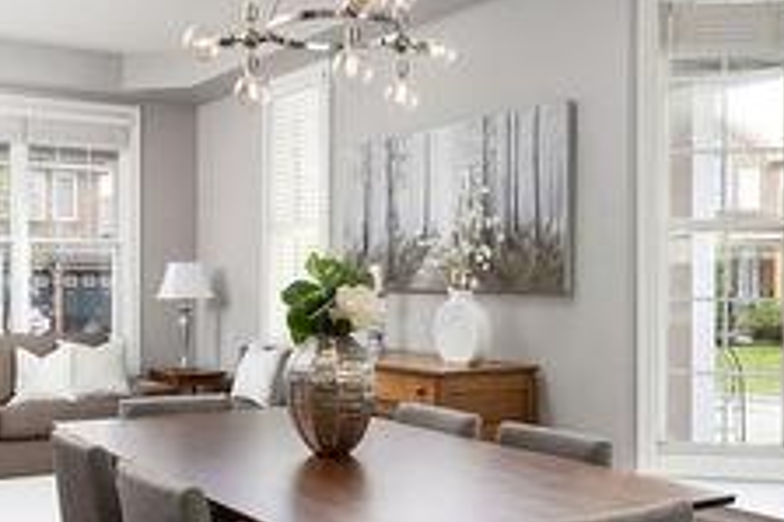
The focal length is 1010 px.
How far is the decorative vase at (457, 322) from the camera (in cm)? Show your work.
Endpoints: (459, 288), (459, 366)
True size ~ 35.8 cm
Size in the image = 366 - 288 = 78 px
Distance from the camera = focal length * true size / size in the image = 1010 * 35.8 / 78 = 463.6 cm
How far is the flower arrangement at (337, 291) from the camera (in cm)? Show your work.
Endpoints: (280, 297), (381, 297)
True size ~ 27.2 cm
Size in the image = 381 - 280 = 101 px
Distance from the camera = focal length * true size / size in the image = 1010 * 27.2 / 101 = 272.0 cm
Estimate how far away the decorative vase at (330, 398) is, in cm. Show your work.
Endpoints: (331, 337), (332, 460)
True size ~ 32.8 cm
Size in the image = sqrt((332 - 331)**2 + (460 - 337)**2) = 123 px
Distance from the camera = focal length * true size / size in the image = 1010 * 32.8 / 123 = 269.3 cm
